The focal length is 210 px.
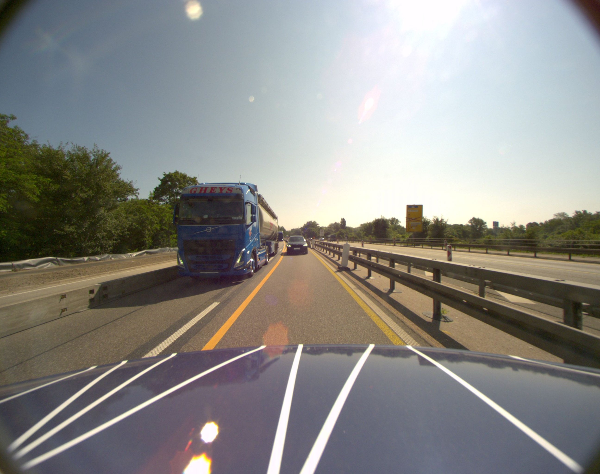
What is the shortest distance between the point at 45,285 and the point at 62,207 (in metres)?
11.6

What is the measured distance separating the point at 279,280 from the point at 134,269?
30.9 feet

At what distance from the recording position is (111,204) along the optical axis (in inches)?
633

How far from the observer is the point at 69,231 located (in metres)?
13.7

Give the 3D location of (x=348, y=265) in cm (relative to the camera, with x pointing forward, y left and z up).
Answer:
(1174, -262, -144)

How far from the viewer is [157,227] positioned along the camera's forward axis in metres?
23.6

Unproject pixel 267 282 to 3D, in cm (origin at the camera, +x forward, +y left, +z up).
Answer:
(832, 132, -168)

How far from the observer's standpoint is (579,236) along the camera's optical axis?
719 inches

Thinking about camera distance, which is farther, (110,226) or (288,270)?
(110,226)

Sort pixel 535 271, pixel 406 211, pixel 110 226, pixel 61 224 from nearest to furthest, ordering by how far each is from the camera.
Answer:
pixel 535 271
pixel 61 224
pixel 110 226
pixel 406 211

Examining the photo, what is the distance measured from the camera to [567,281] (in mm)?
8437

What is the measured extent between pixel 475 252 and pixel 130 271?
27362 mm

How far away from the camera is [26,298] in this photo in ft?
21.4

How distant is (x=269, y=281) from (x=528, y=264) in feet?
51.9

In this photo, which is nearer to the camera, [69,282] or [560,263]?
[69,282]

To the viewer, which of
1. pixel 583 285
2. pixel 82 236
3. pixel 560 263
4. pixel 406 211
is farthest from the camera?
pixel 406 211

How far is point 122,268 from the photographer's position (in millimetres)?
12153

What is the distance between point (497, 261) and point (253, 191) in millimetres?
16427

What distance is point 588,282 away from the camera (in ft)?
26.6

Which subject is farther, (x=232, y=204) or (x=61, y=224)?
(x=61, y=224)

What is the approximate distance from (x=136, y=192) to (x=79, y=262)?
7685mm

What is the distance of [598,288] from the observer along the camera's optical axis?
7342 millimetres

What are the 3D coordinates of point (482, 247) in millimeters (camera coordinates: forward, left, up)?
(20238, -17416, -743)
